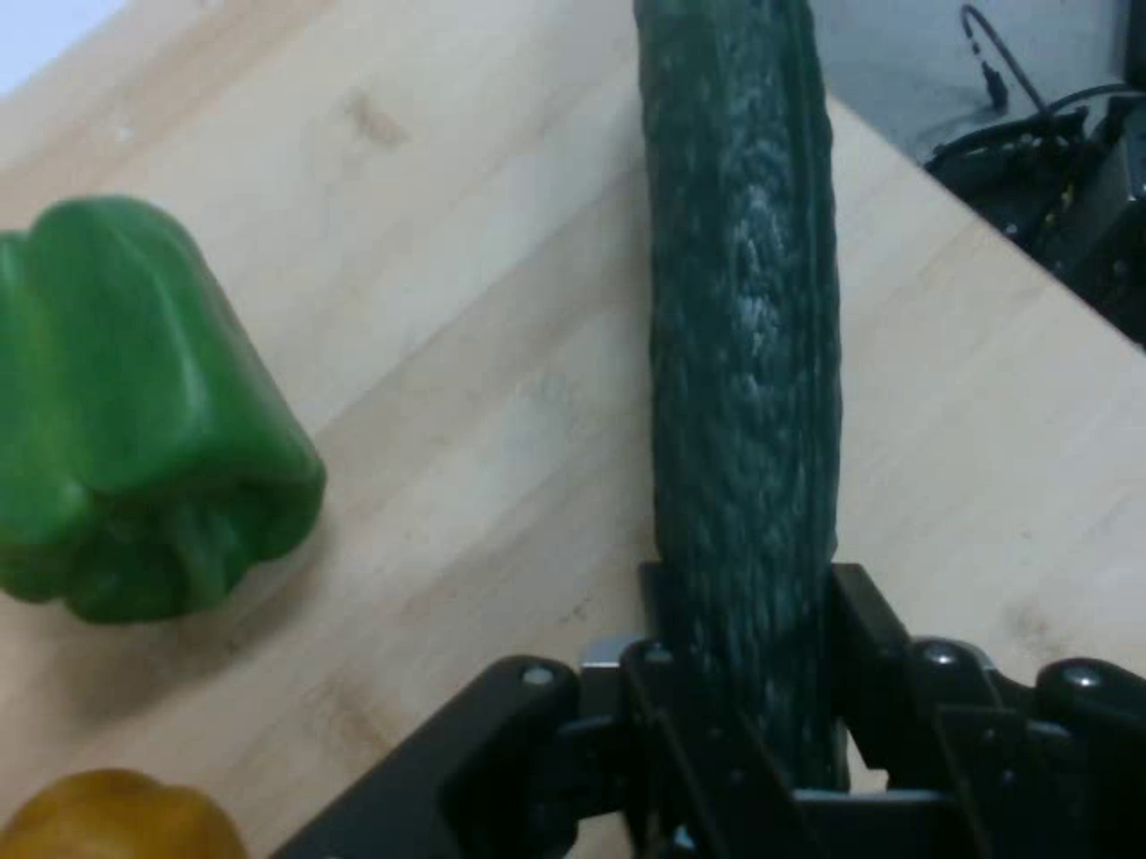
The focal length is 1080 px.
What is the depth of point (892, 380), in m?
0.265
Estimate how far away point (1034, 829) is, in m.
0.094
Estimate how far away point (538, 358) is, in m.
0.272
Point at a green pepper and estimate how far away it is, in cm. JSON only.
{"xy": [142, 421], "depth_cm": 20.3}
